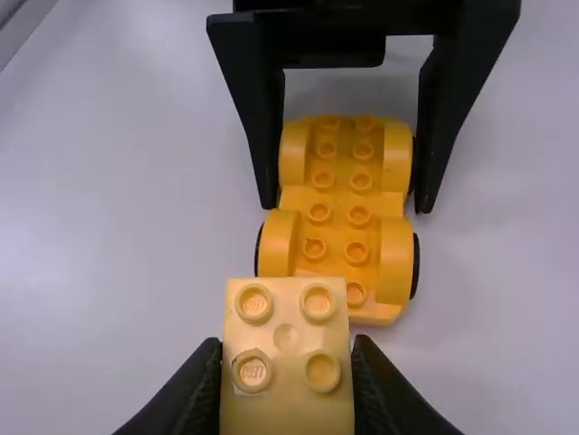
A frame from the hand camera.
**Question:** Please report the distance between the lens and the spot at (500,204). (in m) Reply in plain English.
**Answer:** I'd estimate 0.170 meters.

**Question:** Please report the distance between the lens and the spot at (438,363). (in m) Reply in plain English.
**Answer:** I'd estimate 0.140 meters.

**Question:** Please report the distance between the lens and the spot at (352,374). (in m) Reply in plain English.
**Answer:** I'd estimate 0.088 meters.

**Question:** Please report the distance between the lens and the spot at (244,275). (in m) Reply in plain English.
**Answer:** I'd estimate 0.167 meters.

